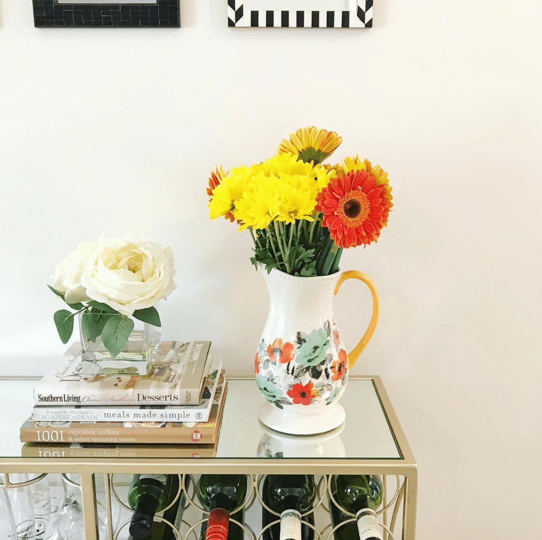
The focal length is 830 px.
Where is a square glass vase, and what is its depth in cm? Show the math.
Pixel: (128, 355)
Endpoints: (81, 359), (160, 344)
Size in the image = sqrt((160 - 81)**2 + (359 - 344)**2) = 80 px
Real size ~ 12.2 cm
Depth = focal length * real size / size in the image = 830 * 12.2 / 80 = 126.6 cm
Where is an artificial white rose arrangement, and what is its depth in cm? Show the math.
Pixel: (113, 288)
Endpoints: (55, 322), (171, 251)
Size in the image = sqrt((171 - 55)**2 + (322 - 251)**2) = 136 px
Real size ~ 19.9 cm
Depth = focal length * real size / size in the image = 830 * 19.9 / 136 = 121.4 cm
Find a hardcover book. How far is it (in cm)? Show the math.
Pixel: (131, 429)
Endpoints: (21, 436), (220, 423)
Size in the image = sqrt((220 - 21)**2 + (436 - 423)**2) = 199 px
Real size ~ 28.2 cm
Depth = focal length * real size / size in the image = 830 * 28.2 / 199 = 117.6 cm
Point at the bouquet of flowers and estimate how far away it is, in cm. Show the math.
Pixel: (303, 203)
Endpoints: (208, 205), (391, 203)
Size in the image = sqrt((391 - 208)**2 + (205 - 203)**2) = 183 px
Real size ~ 24.7 cm
Depth = focal length * real size / size in the image = 830 * 24.7 / 183 = 112.0 cm
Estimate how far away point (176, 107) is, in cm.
136.9
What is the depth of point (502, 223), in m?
1.405
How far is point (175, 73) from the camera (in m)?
1.358
